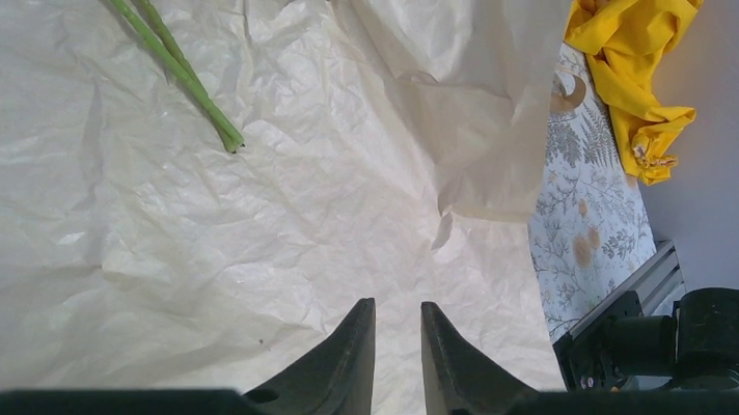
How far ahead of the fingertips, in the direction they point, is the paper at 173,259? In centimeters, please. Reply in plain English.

The approach-axis offset between the TCP and the paper at 173,259 is 5.2 centimeters.

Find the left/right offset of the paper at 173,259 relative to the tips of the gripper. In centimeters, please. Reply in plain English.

To line the gripper up with the paper at 173,259, it needs to move 10.9 centimeters to the left.

